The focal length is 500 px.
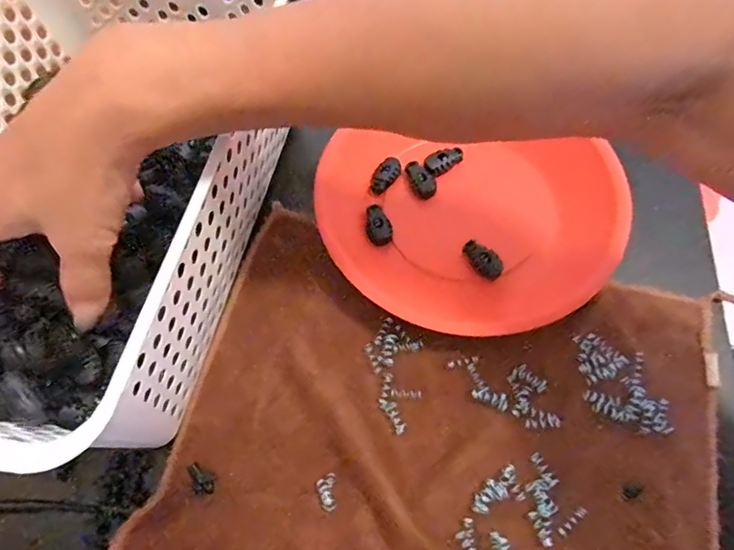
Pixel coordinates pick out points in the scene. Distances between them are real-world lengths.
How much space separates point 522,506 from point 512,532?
0.046ft

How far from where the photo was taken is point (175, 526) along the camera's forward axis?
0.832 feet

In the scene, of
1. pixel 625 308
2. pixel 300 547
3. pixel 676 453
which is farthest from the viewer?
pixel 625 308

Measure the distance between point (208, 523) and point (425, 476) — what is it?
0.12m

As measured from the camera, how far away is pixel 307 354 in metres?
0.31

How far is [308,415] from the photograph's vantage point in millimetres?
293

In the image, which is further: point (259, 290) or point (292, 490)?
point (259, 290)

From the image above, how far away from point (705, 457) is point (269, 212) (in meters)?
0.30

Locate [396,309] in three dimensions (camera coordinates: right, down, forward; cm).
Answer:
(1.7, 2.0, 29.5)

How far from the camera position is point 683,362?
302 millimetres

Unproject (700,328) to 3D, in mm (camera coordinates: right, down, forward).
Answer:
(199, 33, 308)

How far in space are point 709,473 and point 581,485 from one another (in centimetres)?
6.9

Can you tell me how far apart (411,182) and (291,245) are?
9.5cm

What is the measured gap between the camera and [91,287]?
0.25 m

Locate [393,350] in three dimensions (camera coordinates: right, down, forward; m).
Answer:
(0.016, 0.046, 0.305)

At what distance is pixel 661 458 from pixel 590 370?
0.06 m

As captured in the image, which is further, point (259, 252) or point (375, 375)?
point (259, 252)

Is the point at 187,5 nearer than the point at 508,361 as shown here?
No

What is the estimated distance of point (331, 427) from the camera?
0.29 metres

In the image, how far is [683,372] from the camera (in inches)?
11.78

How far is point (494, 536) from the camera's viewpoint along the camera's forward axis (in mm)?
262

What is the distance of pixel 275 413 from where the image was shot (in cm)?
29.3

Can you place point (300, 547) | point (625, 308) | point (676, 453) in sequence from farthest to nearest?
point (625, 308), point (676, 453), point (300, 547)
